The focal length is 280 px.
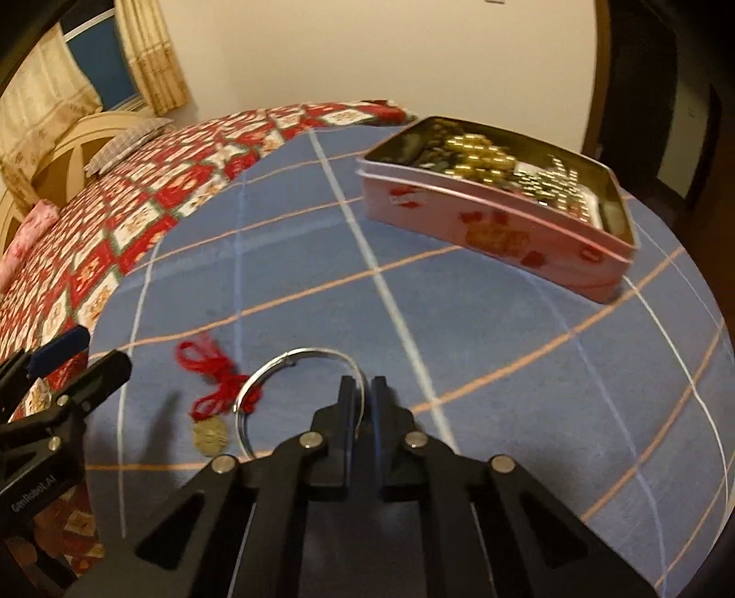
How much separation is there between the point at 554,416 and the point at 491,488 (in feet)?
0.245

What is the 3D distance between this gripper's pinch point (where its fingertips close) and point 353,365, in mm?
14

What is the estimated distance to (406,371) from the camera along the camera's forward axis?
13.2cm

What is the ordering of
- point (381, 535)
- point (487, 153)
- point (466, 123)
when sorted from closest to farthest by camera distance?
point (381, 535) → point (487, 153) → point (466, 123)

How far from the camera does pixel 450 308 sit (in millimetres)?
150

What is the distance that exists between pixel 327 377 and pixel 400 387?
3.6cm

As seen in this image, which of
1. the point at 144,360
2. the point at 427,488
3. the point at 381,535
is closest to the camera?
the point at 427,488

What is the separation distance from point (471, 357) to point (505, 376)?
0.020 meters

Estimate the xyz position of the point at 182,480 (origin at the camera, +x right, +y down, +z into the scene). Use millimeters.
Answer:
(-92, 86, 106)

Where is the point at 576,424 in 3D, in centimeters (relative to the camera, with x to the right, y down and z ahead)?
(10.5, 5.3, 9.9)

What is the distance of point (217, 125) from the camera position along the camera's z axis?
62.8 centimetres

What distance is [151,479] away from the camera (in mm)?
102

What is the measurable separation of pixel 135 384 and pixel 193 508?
13.7 centimetres

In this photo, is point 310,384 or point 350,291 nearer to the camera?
point 310,384

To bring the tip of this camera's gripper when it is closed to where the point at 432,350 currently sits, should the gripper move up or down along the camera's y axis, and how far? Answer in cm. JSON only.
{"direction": "up", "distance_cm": 1.9}

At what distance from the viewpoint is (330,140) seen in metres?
0.299

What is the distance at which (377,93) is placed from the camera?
3.797ft

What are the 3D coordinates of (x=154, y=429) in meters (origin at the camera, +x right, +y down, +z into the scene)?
(-0.119, 0.067, 0.121)

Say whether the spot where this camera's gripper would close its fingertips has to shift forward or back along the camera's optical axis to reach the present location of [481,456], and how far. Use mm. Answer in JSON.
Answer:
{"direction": "back", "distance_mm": 27}

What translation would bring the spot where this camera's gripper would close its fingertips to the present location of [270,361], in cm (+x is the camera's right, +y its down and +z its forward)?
(-4.8, -1.1, 1.5)

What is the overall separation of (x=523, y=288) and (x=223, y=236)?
0.230 meters

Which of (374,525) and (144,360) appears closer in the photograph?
(374,525)

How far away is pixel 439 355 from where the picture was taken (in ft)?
0.441

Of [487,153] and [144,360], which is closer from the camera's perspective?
[144,360]

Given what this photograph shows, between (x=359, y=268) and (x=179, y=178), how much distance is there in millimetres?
370

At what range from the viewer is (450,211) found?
0.535 feet

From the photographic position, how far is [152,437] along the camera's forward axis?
118mm
